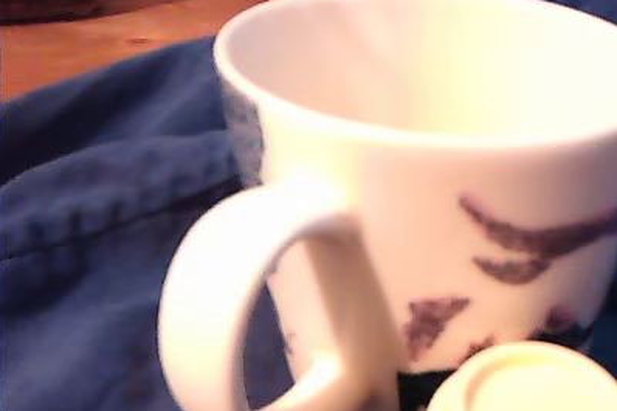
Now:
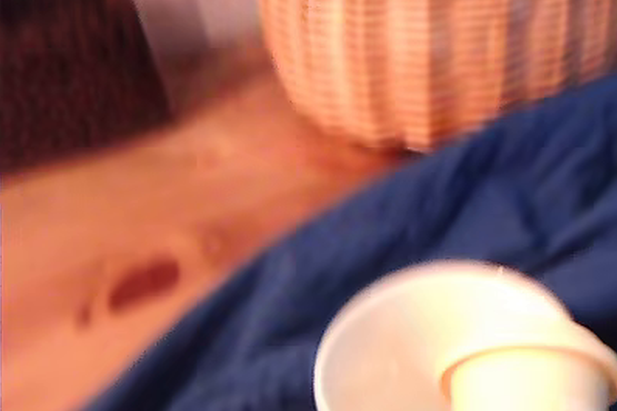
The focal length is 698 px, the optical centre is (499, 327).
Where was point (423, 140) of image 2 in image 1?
hidden
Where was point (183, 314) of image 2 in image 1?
[46, 88]
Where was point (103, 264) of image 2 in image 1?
out of view
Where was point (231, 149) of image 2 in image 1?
[164, 34]
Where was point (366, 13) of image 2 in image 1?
out of view
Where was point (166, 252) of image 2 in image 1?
hidden
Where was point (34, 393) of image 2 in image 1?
out of view
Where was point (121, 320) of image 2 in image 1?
out of view
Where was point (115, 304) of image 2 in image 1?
out of view
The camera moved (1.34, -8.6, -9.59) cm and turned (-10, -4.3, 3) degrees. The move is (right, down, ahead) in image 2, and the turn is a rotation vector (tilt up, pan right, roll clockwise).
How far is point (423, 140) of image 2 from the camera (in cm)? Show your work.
Match in image 1: hidden, so can't triangulate
Estimated depth ≈ 38.7 cm
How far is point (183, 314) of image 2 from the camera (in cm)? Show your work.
Match in image 1: (46, 88)
Lens distortion: small
Corrected for the turn = (46, 88) rotated by (10, 4.3, -3) degrees = (72, -19)
Disparity in y = -19 − 314 = -333 px
Pixels from centre = -19 − 327 = -346 px
Depth = (focal length × move down − pixels from centre × move ahead) / disparity = (698 × (-8.6) − (-346) × (-9.59)) / (-333) = (-6002.8 − 3318.14) / (-333) = -9320.94 / (-333) = 28.0 cm
